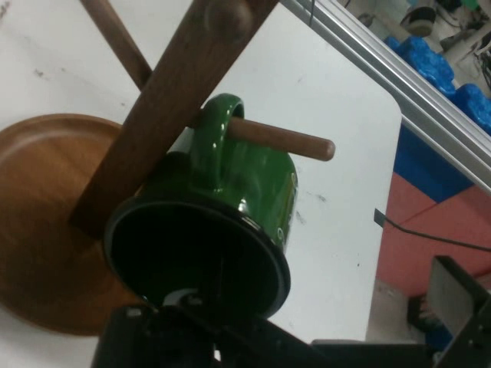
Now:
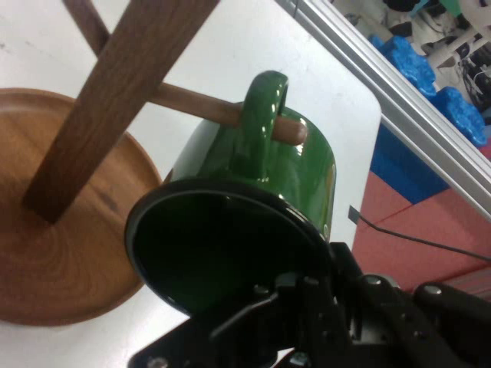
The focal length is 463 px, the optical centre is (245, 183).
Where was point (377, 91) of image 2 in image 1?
[396, 93]
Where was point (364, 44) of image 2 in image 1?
[381, 47]
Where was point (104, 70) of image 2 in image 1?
[148, 102]
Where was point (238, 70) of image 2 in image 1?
[259, 83]
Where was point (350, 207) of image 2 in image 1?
[376, 210]
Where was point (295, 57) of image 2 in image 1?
[314, 66]
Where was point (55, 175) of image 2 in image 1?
[100, 196]
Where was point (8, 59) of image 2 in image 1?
[47, 87]
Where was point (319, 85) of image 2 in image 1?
[339, 92]
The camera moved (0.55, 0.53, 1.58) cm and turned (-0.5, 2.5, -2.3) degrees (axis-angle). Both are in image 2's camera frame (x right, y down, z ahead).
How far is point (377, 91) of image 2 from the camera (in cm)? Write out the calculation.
In image 1: (396, 93)
Lens distortion: small
Without the rotation = (396, 93) rotated by (0.5, -2.5, 2.3) degrees = (378, 96)
Disparity in y = 96 - 91 = 5 px, too small to triangulate
Depth ≈ 80.6 cm
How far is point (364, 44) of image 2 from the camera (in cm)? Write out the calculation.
In image 1: (381, 47)
Lens distortion: small
Without the rotation = (381, 47) rotated by (0.5, -2.5, 2.3) degrees = (365, 49)
Disparity in y = 49 - 44 = 5 px, too small to triangulate
Depth ≈ 79.7 cm
